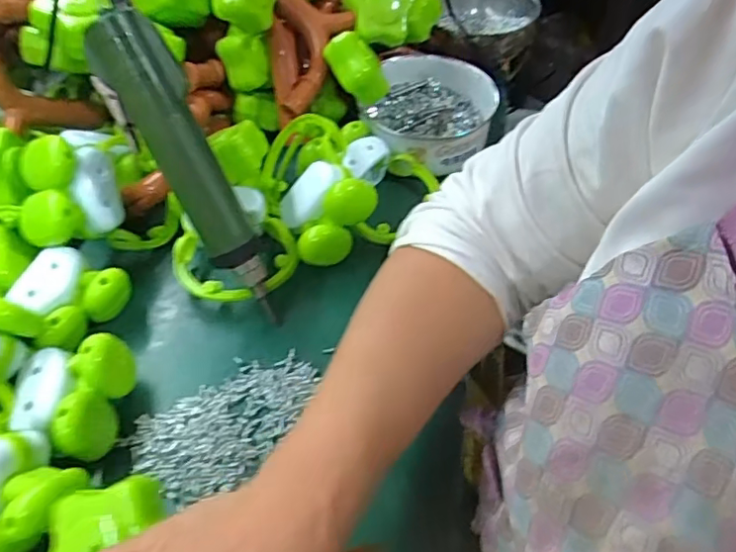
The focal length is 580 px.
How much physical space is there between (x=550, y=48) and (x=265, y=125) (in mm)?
642

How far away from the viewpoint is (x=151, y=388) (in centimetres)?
44.6

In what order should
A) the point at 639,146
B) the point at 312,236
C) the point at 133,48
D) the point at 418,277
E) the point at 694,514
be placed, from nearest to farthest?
the point at 694,514 → the point at 639,146 → the point at 418,277 → the point at 133,48 → the point at 312,236

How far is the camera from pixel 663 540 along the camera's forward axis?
0.219 meters

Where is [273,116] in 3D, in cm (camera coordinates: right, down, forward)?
(-9.7, -16.3, 59.6)

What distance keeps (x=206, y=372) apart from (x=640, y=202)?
33.6 cm

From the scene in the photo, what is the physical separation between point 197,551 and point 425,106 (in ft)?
1.618

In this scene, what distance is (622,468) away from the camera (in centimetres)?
23.5

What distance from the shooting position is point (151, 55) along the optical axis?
1.287ft

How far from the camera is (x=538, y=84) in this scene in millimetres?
1064

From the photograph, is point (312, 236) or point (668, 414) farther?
point (312, 236)

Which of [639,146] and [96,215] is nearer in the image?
[639,146]

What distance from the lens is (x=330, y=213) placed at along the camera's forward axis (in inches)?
19.04

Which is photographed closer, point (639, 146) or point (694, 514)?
point (694, 514)

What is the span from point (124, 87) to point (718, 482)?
1.311ft

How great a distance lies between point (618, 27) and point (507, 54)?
0.545 m

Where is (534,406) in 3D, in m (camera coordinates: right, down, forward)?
(0.076, 0.060, 0.268)

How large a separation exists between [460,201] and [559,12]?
2.434ft

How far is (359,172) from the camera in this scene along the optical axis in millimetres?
537

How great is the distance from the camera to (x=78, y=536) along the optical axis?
11.92 inches

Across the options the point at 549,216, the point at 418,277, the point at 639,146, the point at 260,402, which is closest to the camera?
the point at 639,146

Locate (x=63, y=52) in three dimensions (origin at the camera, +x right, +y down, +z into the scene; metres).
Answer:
(-0.253, -0.185, 0.484)

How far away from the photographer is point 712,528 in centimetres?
20.7
